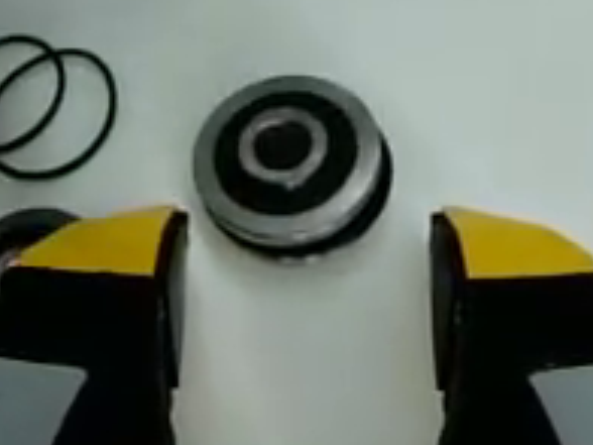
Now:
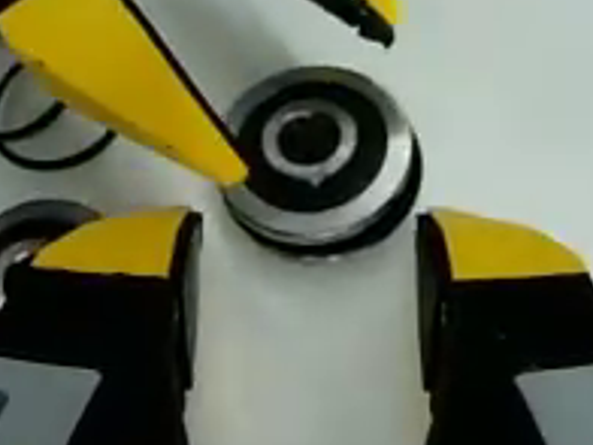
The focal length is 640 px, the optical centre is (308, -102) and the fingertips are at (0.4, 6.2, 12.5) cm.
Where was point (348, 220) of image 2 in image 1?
[322, 222]
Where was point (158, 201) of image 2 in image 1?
[142, 202]
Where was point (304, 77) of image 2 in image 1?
[278, 87]
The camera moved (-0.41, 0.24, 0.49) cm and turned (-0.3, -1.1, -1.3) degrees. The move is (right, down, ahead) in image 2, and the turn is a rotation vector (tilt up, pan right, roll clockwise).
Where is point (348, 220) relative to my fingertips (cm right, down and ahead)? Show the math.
Match in image 1: (322, 222)
Lens distortion: too large to triangulate
Estimated depth ≈ 11.0 cm
Right of the camera ≈ 0.8 cm
Down from the camera ≈ 6.1 cm
Offset = (right, down, depth) − fingertips = (0.8, 6.1, 11.0) − (0.4, 6.2, 12.5) = (0.4, -0.1, -1.5) cm
Between the fingers? yes
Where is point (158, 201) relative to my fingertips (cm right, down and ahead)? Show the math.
Match in image 1: (142, 202)
Lens distortion: too large to triangulate
Estimated depth ≈ 13.5 cm
Right of the camera ≈ -3.5 cm
Down from the camera ≈ 7.1 cm
Offset = (right, down, depth) − fingertips = (-3.5, 7.1, 13.5) − (0.4, 6.2, 12.5) = (-3.9, 0.9, 1.0) cm
Between the fingers? maybe
